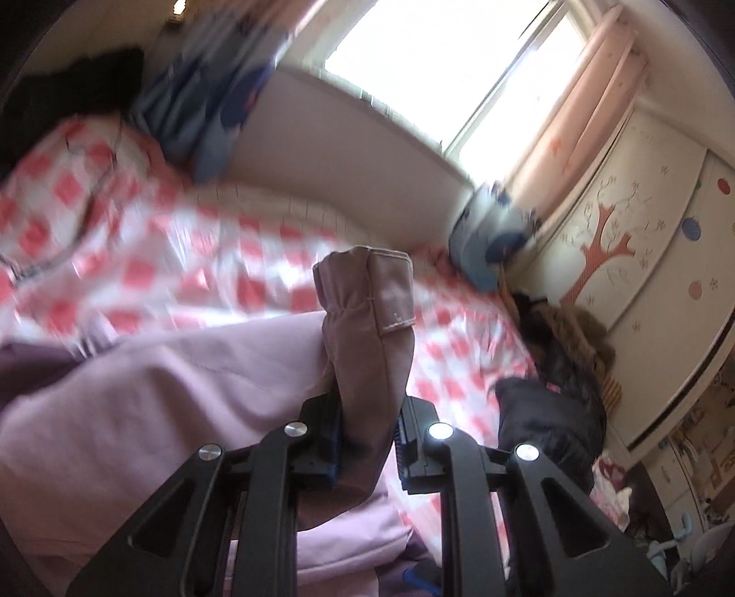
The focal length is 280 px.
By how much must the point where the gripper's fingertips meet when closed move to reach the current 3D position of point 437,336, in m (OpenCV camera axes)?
(0.191, 0.039, 0.639)

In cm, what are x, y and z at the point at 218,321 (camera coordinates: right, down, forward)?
(-24.3, 1.9, 42.1)

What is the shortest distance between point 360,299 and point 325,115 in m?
0.884

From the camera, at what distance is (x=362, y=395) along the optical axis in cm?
8.6

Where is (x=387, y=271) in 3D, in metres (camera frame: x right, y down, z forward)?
(0.006, -0.012, 0.091)

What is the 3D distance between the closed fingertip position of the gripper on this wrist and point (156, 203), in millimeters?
589

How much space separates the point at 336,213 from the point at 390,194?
22.2 centimetres

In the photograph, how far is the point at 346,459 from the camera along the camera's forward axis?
8.6 cm

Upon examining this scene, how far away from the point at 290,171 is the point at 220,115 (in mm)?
307

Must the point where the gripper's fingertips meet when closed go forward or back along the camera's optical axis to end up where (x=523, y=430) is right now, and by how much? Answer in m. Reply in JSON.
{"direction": "forward", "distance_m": 0.366}

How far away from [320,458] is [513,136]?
1.349 metres

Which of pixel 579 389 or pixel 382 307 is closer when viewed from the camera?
pixel 382 307

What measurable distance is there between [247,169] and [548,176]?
3.990ft

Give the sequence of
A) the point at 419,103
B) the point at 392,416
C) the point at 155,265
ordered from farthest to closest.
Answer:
the point at 419,103 > the point at 155,265 > the point at 392,416

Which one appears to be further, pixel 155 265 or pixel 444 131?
pixel 444 131

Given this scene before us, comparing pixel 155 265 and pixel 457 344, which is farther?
pixel 457 344

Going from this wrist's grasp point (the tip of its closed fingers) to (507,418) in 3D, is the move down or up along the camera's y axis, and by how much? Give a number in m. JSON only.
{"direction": "down", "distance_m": 0.218}

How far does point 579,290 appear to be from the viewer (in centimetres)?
130.5

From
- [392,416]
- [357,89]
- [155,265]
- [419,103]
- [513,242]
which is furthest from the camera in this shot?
[513,242]

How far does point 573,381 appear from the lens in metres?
0.838

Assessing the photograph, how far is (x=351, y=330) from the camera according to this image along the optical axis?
88 mm

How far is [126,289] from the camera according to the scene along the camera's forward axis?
0.328 metres

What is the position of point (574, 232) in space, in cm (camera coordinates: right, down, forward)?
(125.4, -47.0, 134.9)

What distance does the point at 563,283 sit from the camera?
1.386 meters

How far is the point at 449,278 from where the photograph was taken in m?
1.146

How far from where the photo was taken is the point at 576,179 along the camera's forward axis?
3.537 ft

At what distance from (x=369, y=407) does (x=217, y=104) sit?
0.821 m
